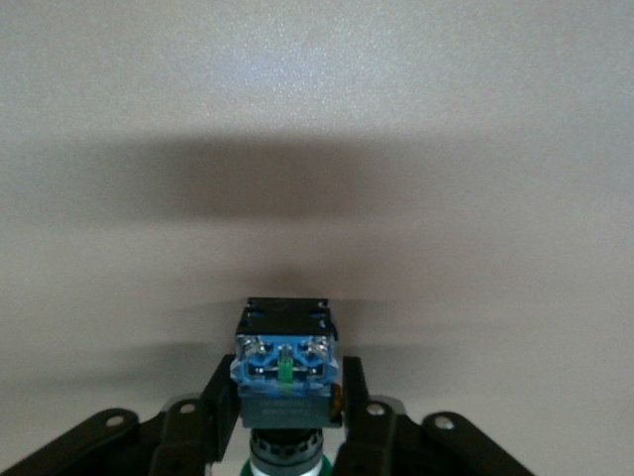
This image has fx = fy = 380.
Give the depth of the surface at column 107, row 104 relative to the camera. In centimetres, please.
12.8 centimetres.

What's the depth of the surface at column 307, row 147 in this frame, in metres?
Somewhere near 0.134 metres.

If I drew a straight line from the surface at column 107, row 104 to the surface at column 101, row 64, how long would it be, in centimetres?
About 1.2 centimetres apart.

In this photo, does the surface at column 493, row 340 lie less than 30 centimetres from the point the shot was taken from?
Yes

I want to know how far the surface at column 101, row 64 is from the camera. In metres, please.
0.124 metres.

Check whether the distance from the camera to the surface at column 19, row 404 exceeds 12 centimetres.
Yes

